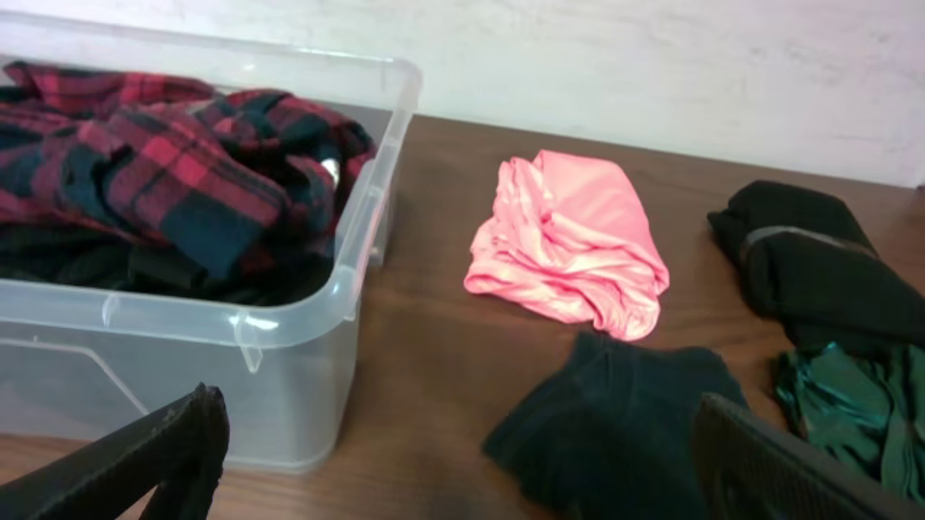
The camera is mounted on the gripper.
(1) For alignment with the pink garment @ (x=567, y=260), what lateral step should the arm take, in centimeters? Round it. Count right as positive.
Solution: 8
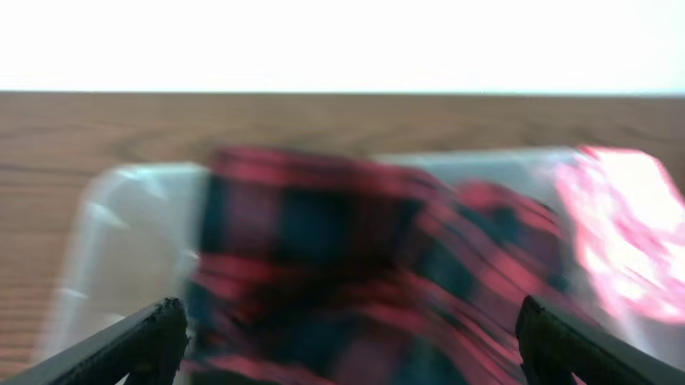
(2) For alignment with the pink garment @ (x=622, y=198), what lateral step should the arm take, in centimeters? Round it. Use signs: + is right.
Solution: 32
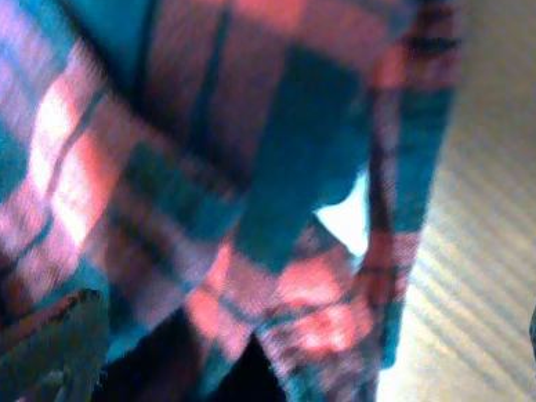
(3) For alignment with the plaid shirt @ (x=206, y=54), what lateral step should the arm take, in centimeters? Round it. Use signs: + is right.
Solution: -2
